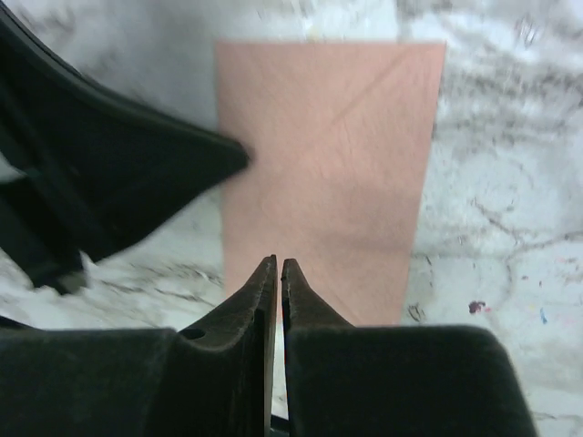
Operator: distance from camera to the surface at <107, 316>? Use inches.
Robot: 10.2 inches.
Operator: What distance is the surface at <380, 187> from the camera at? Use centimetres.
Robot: 18.8 centimetres.
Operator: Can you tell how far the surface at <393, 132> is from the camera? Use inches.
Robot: 7.0 inches.
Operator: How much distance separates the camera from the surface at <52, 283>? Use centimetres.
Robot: 12.8 centimetres.
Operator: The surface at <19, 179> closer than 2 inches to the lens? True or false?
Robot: False.
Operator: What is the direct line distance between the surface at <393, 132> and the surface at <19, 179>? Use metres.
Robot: 0.156 metres.
